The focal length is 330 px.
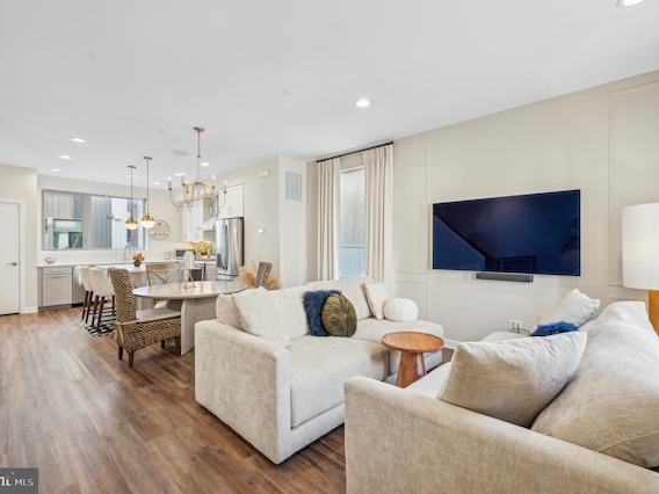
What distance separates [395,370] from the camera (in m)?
2.81

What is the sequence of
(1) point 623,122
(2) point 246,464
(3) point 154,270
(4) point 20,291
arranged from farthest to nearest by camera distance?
(4) point 20,291, (3) point 154,270, (1) point 623,122, (2) point 246,464

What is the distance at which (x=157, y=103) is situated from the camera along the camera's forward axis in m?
3.30

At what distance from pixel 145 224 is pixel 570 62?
593 cm

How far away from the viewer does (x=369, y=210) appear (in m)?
4.69

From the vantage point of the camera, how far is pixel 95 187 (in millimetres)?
7217

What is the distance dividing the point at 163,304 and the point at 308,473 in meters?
3.80

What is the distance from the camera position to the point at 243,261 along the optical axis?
5.98 meters

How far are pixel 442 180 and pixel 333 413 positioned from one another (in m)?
3.01

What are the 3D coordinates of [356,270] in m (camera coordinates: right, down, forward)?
(0.42, 0.37, 5.08)

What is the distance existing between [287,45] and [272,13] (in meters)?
0.33

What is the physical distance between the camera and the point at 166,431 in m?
2.23

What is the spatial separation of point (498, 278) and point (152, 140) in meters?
4.67

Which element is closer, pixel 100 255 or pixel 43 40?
pixel 43 40

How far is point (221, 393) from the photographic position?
229 centimetres

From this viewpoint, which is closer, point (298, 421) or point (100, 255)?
point (298, 421)

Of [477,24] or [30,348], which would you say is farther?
[30,348]

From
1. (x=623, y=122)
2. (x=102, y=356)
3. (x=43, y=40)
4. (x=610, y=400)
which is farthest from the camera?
(x=102, y=356)

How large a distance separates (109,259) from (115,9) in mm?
6717

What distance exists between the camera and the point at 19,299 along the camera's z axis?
5939 millimetres

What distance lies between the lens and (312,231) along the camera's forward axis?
18.4ft

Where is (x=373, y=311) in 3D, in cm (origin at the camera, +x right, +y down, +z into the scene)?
(47, 69, 351)

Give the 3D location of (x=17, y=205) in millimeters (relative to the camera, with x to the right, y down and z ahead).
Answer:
(-5569, -735, 5881)
